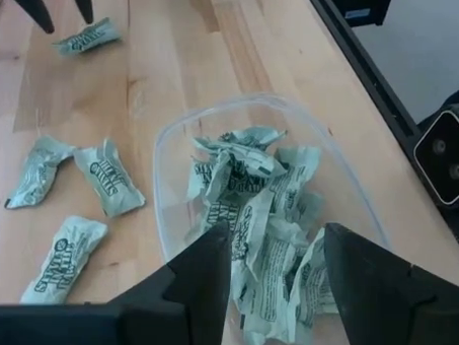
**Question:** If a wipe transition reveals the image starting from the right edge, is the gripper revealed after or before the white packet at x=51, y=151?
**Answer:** before

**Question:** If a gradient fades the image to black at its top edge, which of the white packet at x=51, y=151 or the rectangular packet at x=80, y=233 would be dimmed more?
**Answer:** the white packet

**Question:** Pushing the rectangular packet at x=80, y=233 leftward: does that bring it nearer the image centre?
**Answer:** no

